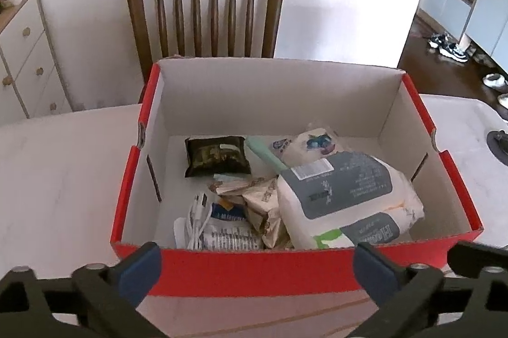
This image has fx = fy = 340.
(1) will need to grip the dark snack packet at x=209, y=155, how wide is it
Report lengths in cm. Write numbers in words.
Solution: Four centimetres.
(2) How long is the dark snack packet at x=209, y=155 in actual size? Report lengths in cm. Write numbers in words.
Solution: Six centimetres.
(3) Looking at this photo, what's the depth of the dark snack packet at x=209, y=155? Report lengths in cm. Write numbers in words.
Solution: Thirty-five centimetres.
